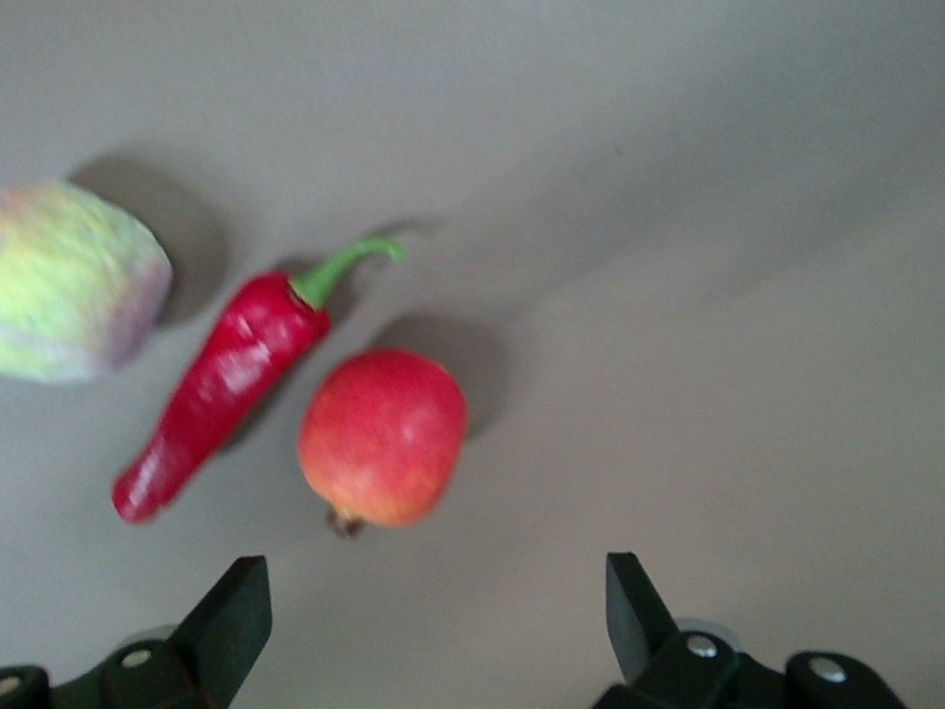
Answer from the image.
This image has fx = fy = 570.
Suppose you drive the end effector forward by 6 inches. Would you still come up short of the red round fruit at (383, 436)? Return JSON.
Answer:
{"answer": false}
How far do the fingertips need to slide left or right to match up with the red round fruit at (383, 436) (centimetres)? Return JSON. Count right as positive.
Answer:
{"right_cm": -2.6}
